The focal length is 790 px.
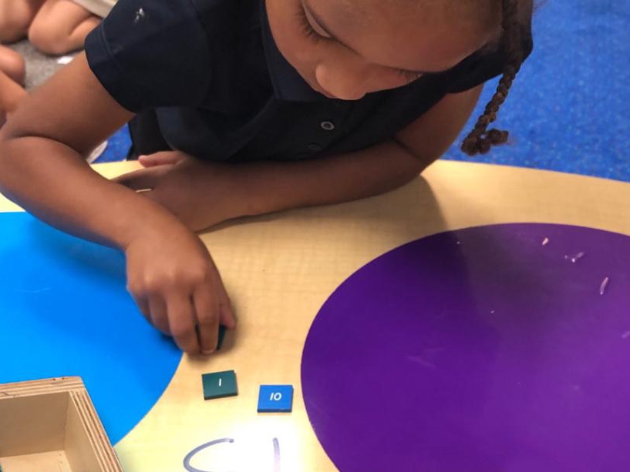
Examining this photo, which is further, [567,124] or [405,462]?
[567,124]

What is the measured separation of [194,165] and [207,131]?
32 millimetres

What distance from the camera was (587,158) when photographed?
1.38 meters

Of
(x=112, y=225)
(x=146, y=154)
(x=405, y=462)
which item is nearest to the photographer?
(x=405, y=462)

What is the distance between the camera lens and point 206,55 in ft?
1.88

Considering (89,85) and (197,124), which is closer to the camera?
(89,85)

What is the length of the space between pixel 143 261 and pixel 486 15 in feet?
0.86

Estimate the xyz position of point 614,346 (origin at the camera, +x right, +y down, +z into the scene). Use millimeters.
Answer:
(204, 75, 541)

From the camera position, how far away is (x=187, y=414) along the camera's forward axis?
1.57 ft

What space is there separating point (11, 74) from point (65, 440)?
126cm

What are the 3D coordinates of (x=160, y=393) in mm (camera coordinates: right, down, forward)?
(-97, 99, 490)

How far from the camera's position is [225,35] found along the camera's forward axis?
1.89 feet

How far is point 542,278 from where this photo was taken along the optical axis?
592 mm

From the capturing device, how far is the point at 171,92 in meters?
0.58

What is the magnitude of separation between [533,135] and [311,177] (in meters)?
0.89

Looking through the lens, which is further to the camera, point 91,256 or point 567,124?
point 567,124

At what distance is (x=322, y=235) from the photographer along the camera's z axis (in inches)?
24.5

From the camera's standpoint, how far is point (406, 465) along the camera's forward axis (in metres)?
0.46

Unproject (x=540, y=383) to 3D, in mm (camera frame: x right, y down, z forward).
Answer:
(146, 95, 514)

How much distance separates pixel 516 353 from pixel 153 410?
242mm

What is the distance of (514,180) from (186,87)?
0.30 metres

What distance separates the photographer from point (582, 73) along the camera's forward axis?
1589mm

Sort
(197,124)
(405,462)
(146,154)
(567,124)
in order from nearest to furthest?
(405,462), (197,124), (146,154), (567,124)
